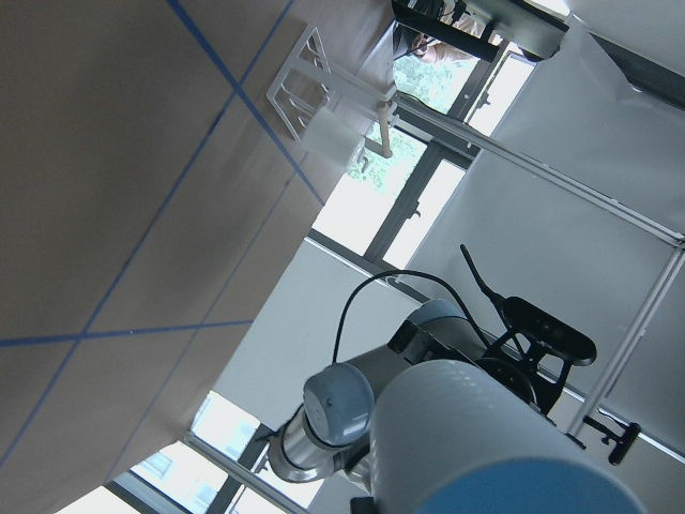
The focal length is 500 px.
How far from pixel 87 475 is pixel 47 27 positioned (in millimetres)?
829

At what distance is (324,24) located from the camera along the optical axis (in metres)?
0.816

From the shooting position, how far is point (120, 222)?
0.599 meters

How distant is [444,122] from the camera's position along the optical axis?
1417 millimetres

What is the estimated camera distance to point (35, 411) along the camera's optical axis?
649mm

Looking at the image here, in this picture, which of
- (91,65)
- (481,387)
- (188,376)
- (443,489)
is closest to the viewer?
(443,489)

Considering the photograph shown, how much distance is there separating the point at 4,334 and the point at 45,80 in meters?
0.277

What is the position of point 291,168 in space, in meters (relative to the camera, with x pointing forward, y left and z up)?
(1.042, 0.108, 0.191)

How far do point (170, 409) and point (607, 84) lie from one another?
2.806 metres

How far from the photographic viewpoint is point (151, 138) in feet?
1.861

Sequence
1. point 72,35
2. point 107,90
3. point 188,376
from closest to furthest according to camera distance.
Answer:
point 72,35 < point 107,90 < point 188,376

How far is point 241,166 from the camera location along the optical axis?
0.818 m

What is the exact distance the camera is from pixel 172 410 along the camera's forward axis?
3.882 feet

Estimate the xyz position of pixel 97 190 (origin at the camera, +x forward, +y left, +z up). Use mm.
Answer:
(533, 262, 75)

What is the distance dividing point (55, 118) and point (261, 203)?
1.862ft

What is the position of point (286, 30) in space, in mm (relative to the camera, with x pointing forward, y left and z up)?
(713, 81, 329)

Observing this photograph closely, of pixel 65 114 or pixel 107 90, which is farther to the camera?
pixel 107 90

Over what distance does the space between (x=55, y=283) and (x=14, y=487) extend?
36.5cm

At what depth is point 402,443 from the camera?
0.532 feet

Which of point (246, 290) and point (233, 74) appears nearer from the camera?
point (233, 74)

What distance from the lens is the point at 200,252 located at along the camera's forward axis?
0.855 metres

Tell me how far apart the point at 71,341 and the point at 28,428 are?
13.7 centimetres

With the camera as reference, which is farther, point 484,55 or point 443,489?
point 484,55
